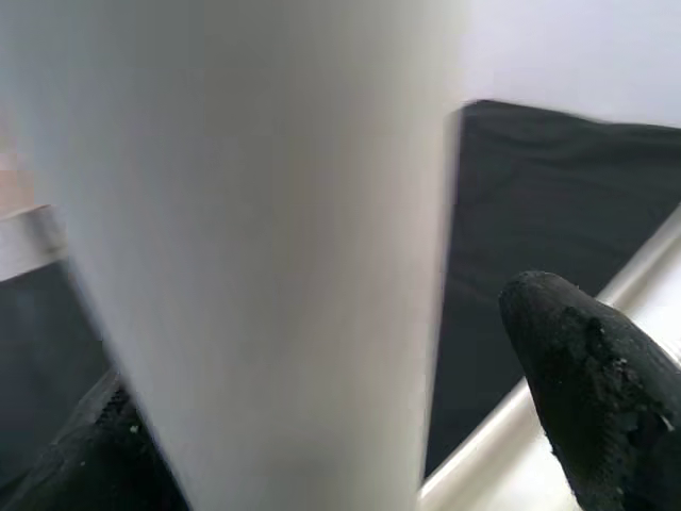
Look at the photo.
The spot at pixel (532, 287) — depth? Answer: Around 8.3 centimetres.
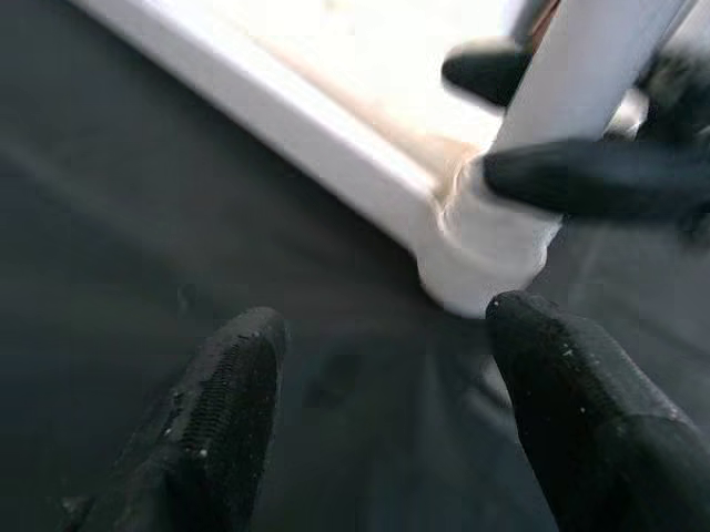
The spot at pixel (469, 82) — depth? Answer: Around 20.9 centimetres.
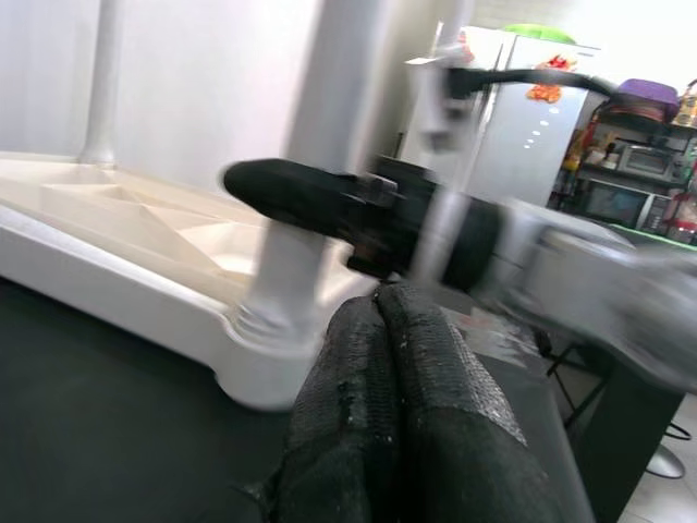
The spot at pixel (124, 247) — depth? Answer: Around 31.9 centimetres.
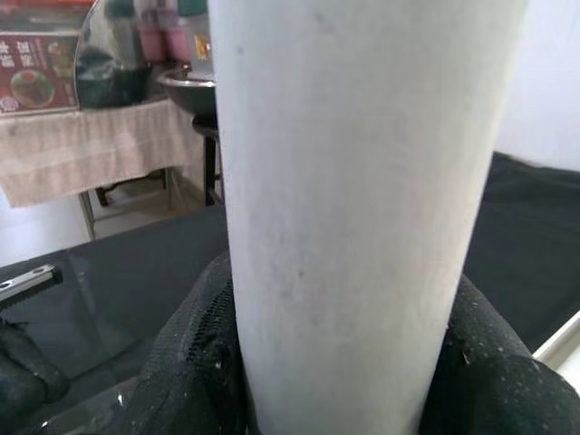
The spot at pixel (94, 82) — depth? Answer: Around 84.0 centimetres.
